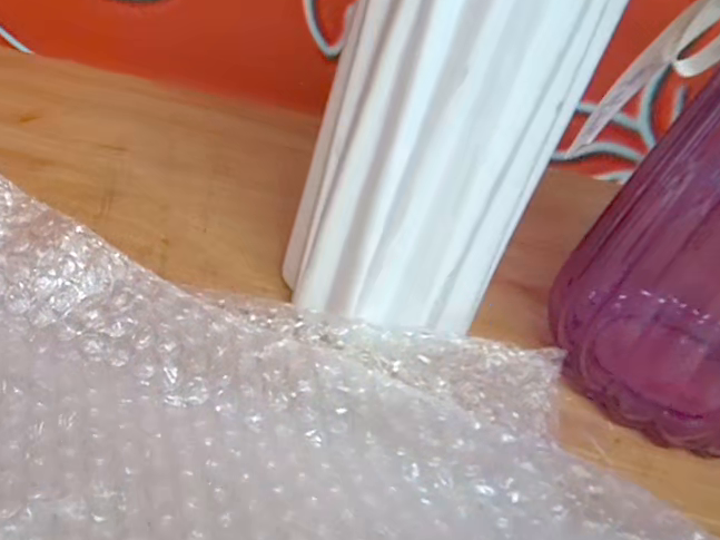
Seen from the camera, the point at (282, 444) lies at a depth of 24 cm.
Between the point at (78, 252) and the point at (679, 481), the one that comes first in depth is the point at (78, 252).
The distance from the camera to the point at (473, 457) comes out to 26 cm.
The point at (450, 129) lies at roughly 27 cm from the camera.
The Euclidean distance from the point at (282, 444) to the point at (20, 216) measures 12 cm.
